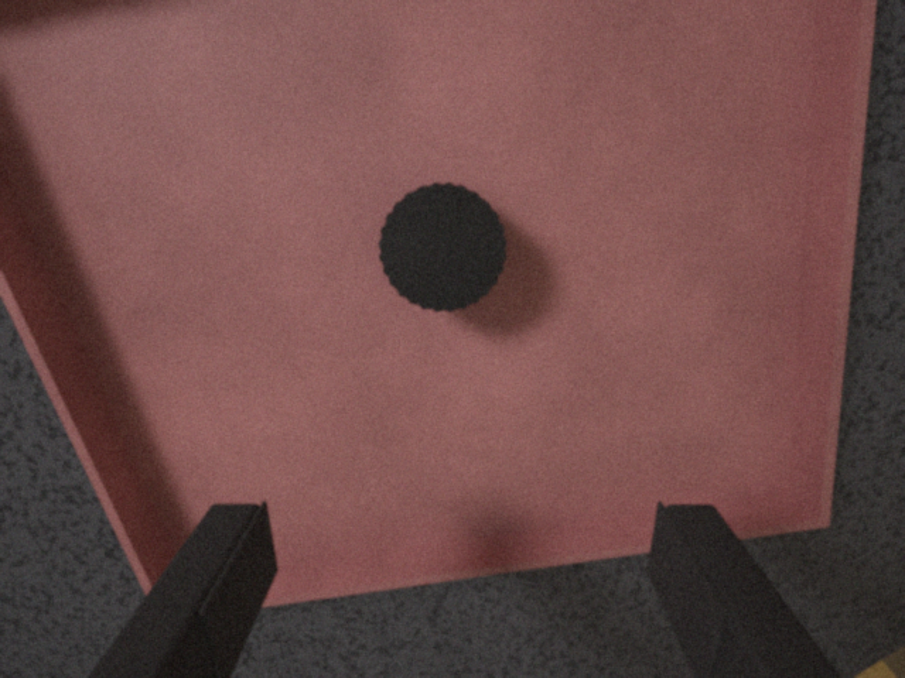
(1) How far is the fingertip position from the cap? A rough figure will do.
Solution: 3 inches
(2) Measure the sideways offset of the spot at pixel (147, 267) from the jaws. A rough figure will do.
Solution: 5 inches to the left
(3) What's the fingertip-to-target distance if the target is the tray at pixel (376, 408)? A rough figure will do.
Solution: 3 inches
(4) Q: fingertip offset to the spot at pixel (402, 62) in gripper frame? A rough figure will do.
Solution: 1 inch to the left, 5 inches up, 3 inches forward
